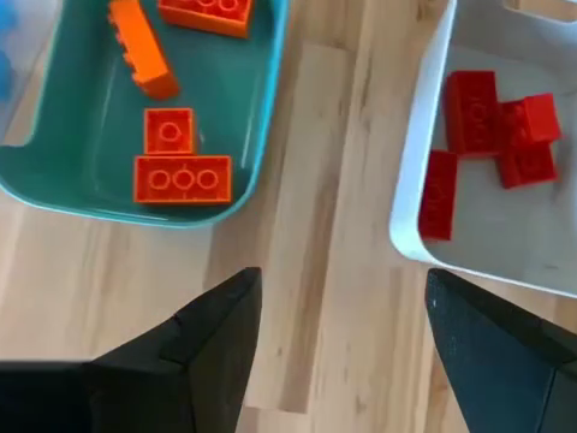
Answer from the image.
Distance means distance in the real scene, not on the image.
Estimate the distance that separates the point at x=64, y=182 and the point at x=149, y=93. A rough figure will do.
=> 0.08 meters
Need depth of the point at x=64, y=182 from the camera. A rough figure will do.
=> 0.26 meters
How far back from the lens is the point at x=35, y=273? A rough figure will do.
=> 0.28 meters
